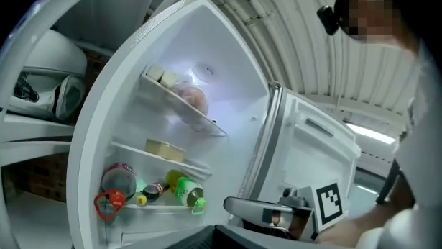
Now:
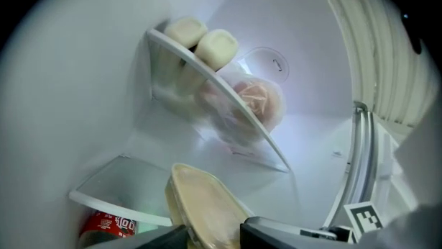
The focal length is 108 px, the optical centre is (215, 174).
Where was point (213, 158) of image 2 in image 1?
[179, 136]
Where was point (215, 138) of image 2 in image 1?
[179, 121]
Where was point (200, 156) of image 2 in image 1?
[170, 135]
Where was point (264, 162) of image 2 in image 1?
[212, 133]
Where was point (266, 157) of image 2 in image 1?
[211, 128]
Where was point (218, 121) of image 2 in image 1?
[177, 110]
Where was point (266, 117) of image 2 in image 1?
[197, 104]
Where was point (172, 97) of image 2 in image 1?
[148, 98]
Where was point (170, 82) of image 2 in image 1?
[149, 92]
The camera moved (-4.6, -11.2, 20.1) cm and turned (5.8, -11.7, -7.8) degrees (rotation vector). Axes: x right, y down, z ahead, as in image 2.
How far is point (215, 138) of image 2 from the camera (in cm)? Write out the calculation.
Same point in image 1: (179, 121)
Lens distortion: too large to triangulate
Depth ≈ 42.7 cm
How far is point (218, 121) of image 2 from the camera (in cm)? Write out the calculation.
Same point in image 1: (177, 110)
Lens distortion: too large to triangulate
Depth ≈ 25.2 cm
